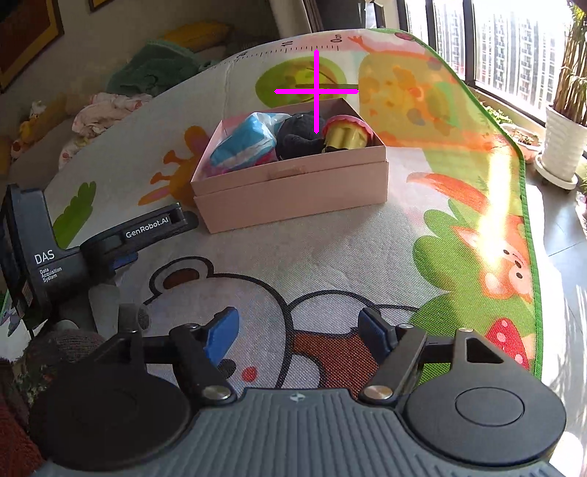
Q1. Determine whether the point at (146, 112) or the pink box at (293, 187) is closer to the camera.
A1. pink box at (293, 187)

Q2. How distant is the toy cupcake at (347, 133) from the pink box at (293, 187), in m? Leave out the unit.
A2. 0.08

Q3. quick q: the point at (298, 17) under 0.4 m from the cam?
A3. nope

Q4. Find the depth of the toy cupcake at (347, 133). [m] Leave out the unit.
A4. 0.25

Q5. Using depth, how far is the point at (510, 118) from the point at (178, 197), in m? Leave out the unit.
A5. 2.26

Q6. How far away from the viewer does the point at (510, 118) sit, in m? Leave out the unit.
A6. 1.43

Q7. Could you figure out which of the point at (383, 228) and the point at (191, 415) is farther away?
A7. point at (383, 228)

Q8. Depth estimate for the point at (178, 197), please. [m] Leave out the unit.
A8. 0.38

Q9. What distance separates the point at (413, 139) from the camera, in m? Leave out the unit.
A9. 0.42

